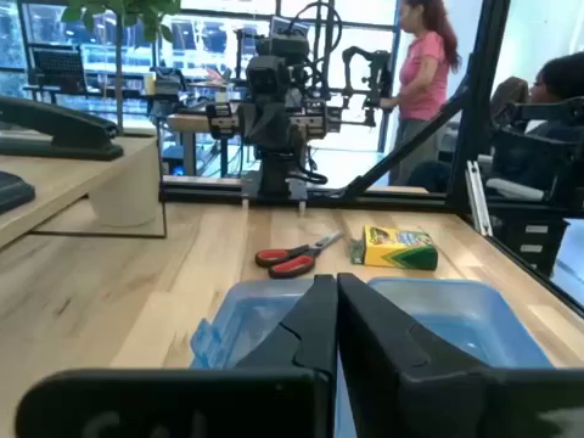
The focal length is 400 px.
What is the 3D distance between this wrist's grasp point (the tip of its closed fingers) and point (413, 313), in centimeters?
35.9

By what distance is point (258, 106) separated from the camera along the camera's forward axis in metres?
0.581

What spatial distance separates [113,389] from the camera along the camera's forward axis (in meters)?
0.036

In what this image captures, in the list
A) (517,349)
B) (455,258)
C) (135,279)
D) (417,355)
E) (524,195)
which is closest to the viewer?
(417,355)

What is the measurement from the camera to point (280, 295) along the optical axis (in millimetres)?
455

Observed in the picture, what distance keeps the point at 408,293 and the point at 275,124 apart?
0.300 m

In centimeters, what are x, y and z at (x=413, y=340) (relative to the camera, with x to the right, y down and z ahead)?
(2.1, 2.1, 6.6)

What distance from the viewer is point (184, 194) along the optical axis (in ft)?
2.442

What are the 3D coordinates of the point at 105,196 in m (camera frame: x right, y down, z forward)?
(-0.278, -0.033, 0.589)

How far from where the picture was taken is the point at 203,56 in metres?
3.466

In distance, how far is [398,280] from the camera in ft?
1.507

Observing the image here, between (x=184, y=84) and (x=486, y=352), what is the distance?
3599 mm

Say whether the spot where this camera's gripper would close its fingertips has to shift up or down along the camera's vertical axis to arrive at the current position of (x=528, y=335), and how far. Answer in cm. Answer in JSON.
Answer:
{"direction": "down", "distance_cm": 8.7}

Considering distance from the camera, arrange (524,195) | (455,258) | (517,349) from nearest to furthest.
(517,349) → (455,258) → (524,195)

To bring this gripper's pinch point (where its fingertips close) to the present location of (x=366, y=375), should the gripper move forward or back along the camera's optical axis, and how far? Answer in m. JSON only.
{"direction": "back", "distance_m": 0.034}

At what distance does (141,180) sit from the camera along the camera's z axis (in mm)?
577

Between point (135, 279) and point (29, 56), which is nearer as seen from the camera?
point (135, 279)

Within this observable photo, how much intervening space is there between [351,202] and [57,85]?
3.769m

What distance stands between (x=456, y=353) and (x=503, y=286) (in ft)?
1.686

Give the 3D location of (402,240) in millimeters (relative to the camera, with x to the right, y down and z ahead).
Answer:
(157, 30, 560)

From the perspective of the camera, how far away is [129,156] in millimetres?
440

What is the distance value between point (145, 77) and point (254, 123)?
338.3 cm

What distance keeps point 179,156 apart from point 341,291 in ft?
7.771

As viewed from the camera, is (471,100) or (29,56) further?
(29,56)

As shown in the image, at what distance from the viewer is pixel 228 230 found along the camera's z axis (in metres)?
0.636

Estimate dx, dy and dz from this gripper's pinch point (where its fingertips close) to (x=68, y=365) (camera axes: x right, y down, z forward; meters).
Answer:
(-0.204, 0.106, 0.229)

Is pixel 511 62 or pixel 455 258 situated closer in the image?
pixel 455 258
